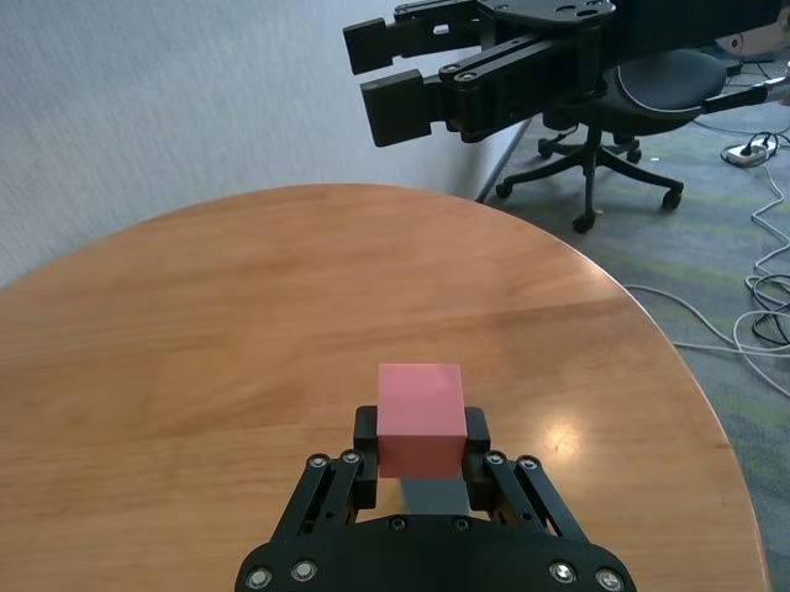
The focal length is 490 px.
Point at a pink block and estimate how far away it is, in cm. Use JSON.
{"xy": [421, 428], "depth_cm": 15.3}
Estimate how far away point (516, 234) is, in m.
0.415
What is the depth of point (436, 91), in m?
0.141
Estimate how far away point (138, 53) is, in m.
0.521
